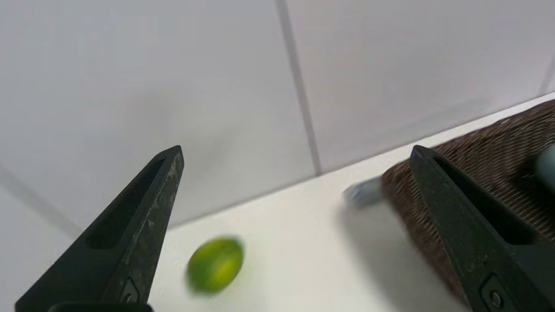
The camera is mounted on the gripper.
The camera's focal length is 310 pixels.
Looking through the camera, the spot at pixel 245,217 is about 516 millimetres away.
Checking the spot at pixel 0,51 against the spot at pixel 349,250, the one with less depth is the spot at pixel 0,51.
From where the picture was taken, the basket at 487,151 is about 412 millimetres away.
